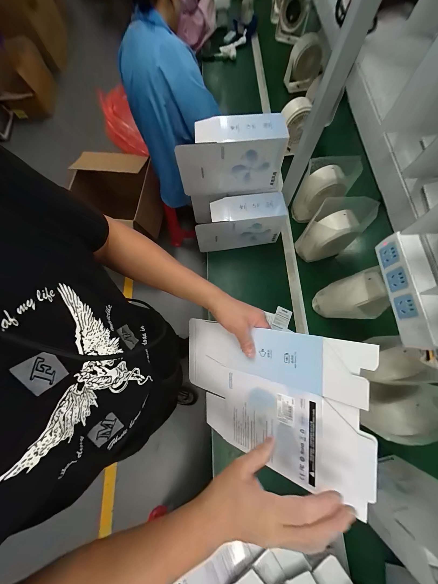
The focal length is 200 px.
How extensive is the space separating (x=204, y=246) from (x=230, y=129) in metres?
0.33

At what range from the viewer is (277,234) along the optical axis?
74.7cm

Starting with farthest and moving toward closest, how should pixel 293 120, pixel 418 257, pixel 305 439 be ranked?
pixel 293 120 > pixel 305 439 > pixel 418 257

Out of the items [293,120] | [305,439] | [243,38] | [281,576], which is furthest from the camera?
[243,38]

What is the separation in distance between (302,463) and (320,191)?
756 millimetres

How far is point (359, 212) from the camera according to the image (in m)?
0.66

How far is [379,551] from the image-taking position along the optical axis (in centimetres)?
48.5

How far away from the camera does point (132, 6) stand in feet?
2.30

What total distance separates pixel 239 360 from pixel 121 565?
29.4 cm

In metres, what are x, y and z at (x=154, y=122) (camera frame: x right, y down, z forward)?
(-0.265, -0.693, 0.823)

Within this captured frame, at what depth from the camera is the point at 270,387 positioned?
358mm

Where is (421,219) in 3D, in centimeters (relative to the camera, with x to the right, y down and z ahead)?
(24.4, -8.7, 24.4)

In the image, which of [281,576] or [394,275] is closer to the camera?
[394,275]

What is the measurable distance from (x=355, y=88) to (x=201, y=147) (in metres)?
0.56

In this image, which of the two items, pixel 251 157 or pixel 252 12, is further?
pixel 252 12

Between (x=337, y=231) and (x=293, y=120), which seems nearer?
(x=337, y=231)

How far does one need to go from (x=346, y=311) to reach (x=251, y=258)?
0.35 metres

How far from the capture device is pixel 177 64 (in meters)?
0.66

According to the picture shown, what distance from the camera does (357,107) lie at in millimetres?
748

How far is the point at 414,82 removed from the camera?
295mm

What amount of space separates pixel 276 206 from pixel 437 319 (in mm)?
501

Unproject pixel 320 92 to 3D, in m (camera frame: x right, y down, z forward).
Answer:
(0.296, -0.582, 0.589)

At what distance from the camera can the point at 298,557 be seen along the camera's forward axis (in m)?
0.46
